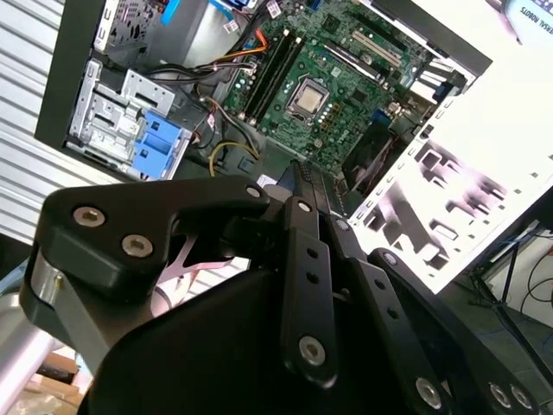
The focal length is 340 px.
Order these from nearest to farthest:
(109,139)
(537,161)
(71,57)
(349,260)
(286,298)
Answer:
(286,298)
(349,260)
(71,57)
(109,139)
(537,161)

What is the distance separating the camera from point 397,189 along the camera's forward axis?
2.099 ft

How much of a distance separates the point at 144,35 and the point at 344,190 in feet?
1.29

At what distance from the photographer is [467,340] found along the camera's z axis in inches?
3.67

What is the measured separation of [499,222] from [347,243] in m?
0.70

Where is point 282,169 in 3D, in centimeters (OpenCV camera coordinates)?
(1.2, -5.3, 52.2)

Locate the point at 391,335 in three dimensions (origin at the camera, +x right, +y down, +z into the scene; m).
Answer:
(0.026, 0.029, 0.076)

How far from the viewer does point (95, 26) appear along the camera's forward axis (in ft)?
1.23

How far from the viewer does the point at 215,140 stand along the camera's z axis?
1.986ft

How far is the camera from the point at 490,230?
0.69m

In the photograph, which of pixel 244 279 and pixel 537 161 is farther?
pixel 537 161

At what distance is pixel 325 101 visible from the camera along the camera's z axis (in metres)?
0.55

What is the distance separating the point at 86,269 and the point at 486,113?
66.1cm

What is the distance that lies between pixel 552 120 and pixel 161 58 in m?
0.66

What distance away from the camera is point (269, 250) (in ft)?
0.36

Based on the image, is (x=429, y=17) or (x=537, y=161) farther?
(x=537, y=161)

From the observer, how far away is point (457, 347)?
89 mm

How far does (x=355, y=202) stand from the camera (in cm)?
51.7

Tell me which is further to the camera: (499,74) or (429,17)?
(499,74)

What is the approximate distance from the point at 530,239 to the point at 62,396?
75.92 inches

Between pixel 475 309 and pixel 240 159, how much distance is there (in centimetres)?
187.7

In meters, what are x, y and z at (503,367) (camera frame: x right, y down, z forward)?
(0.059, 0.043, 0.088)

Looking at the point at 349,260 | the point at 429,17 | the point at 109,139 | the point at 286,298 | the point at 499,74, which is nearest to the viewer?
the point at 286,298
